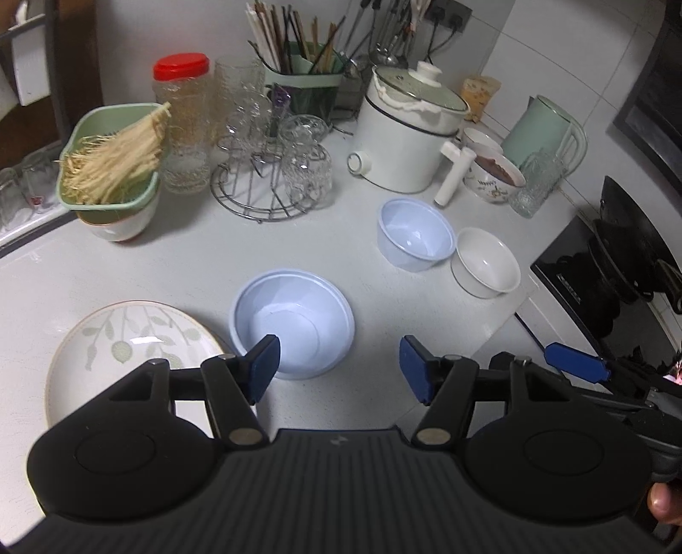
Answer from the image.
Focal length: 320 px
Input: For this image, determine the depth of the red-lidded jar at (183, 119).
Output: 33.8 centimetres
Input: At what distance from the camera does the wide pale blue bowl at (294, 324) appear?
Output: 34.1 centimetres
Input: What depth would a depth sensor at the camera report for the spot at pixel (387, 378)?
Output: 32.7 centimetres
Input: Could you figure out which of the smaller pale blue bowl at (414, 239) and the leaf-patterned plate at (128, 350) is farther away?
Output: the smaller pale blue bowl
